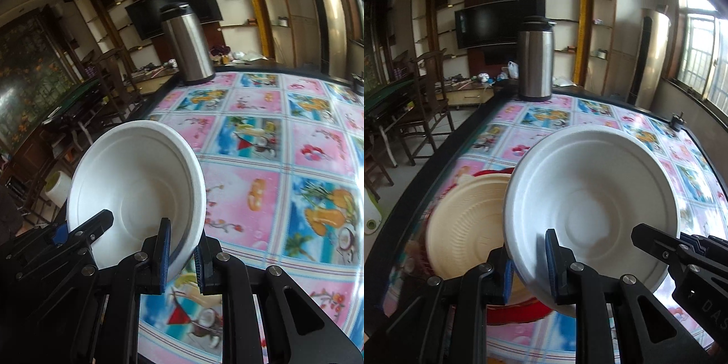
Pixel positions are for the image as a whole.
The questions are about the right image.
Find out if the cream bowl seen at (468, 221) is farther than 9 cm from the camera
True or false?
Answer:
true
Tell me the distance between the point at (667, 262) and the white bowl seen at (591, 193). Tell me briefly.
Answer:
Around 8.6 cm.
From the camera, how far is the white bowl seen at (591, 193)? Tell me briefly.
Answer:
Around 14.6 cm.
